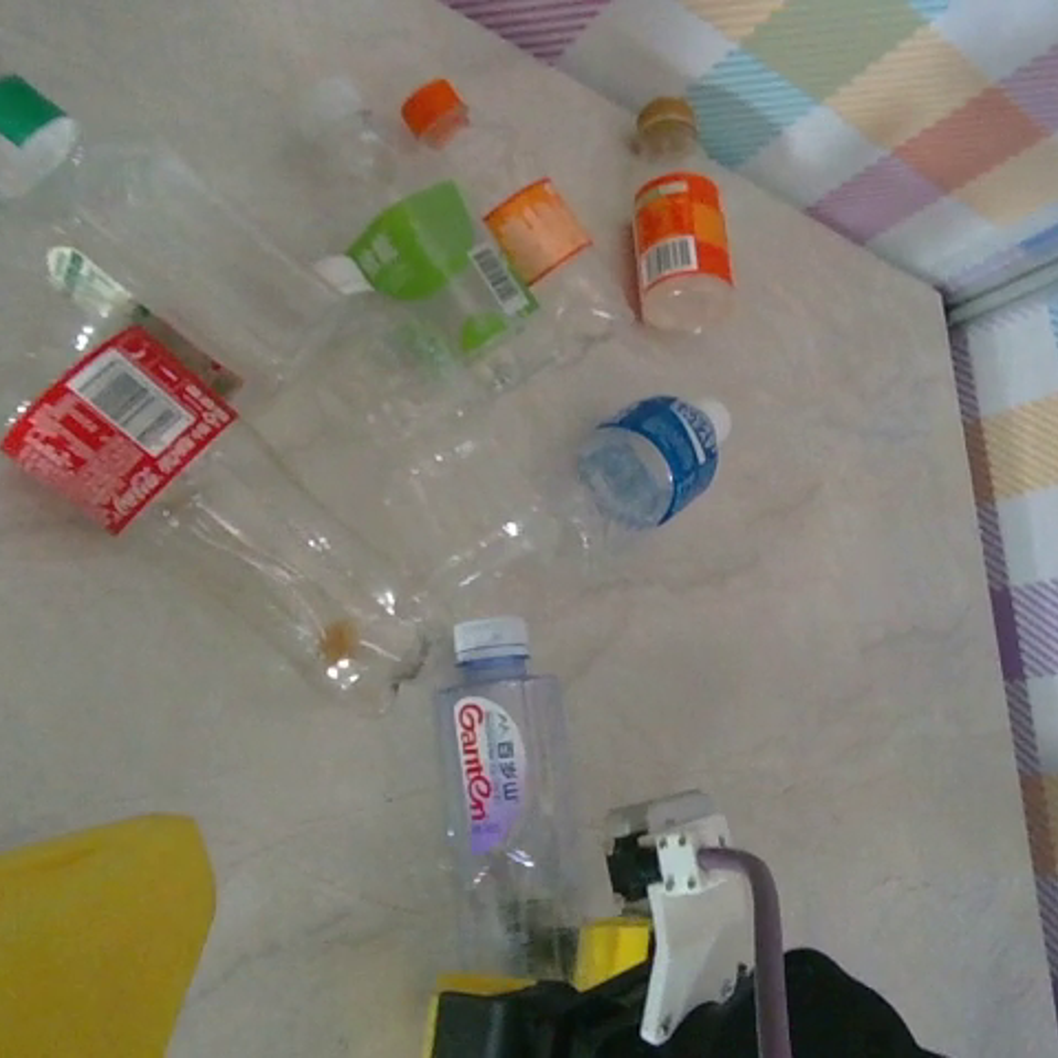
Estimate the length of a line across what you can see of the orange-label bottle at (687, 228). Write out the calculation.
Physical span ≈ 5.4 cm
Edges: (635, 234), (723, 225)
Apparent span = √((723 - 635)² + (234 - 225)²) = 88 px
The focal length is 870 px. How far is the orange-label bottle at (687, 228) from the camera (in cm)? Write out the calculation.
Distance from the camera = focal length · physical span / apparent span = 870 · 5.4 / 88 = 53.4 cm
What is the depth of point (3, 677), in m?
0.294
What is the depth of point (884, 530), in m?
0.686
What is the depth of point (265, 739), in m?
0.345
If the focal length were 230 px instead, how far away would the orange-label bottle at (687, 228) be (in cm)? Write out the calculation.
Distance from the camera = focal length · physical span / apparent span = 230 · 5.4 / 88 = 14.1 cm
